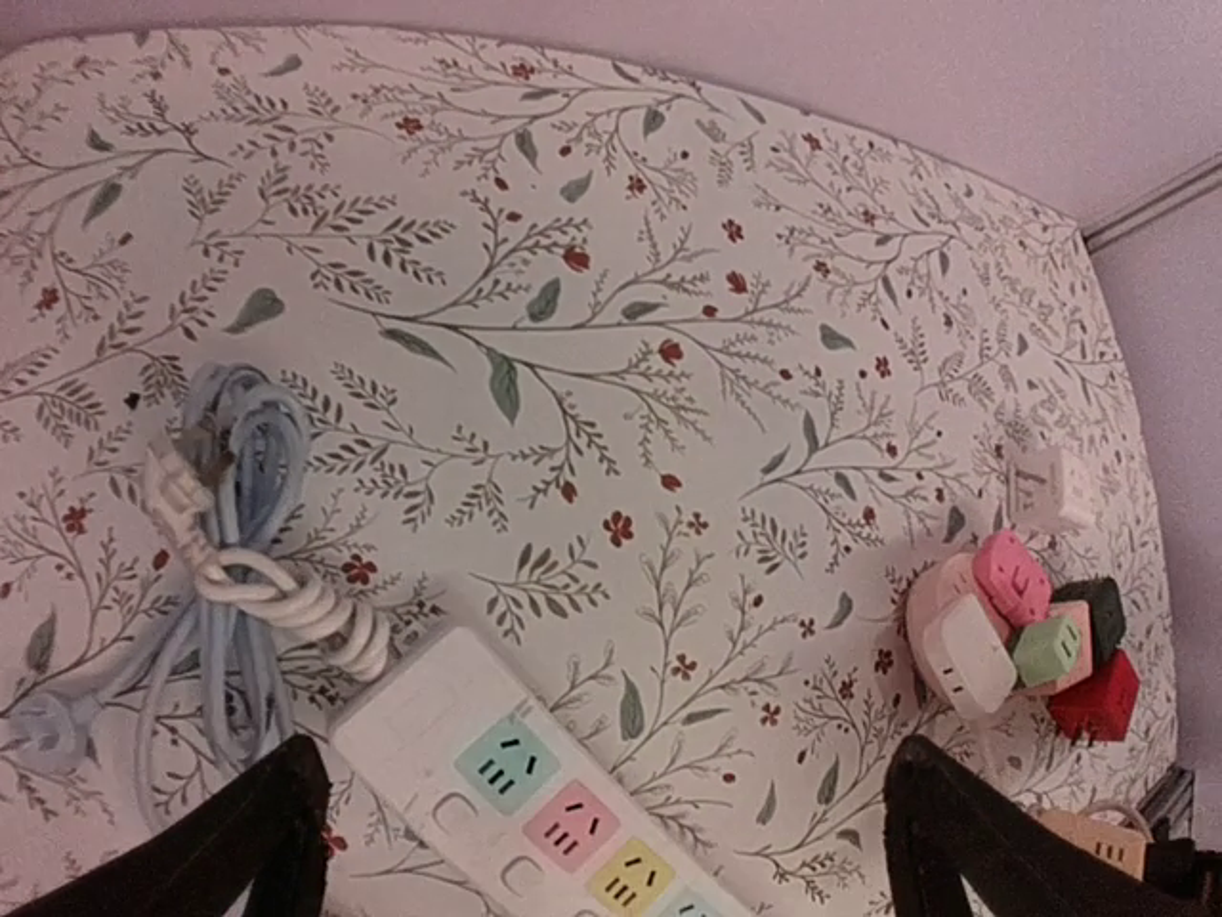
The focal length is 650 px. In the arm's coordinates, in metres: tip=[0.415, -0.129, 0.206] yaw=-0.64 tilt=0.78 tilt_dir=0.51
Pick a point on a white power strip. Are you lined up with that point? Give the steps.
White power strip: at (447, 736)
Where the gripper would land if lowered vertically: (446, 684)
Gap right in the picture: about 0.000 m
Gap up in the picture: about -0.022 m
Picture right, in the arm's axes = (cos(yaw), sin(yaw)) = (cos(-0.64), sin(-0.64)) = (0.802, -0.597)
Picture up, in the arm's axes = (-sin(yaw), cos(yaw)) = (0.597, 0.802)
Move = gap right * picture right + gap up * picture up = 0.000 * (0.802, -0.597) + (-0.022) * (0.597, 0.802) = (-0.013, -0.018) m
Goal = tip + move = (0.415, -0.129) + (-0.013, -0.018) = (0.402, -0.147) m
Length of the move = sqrt((-0.013)^2 + (-0.018)^2) = 0.022 m
Lined up (within 0.02 m)? 0.022 >= 0.02, so no
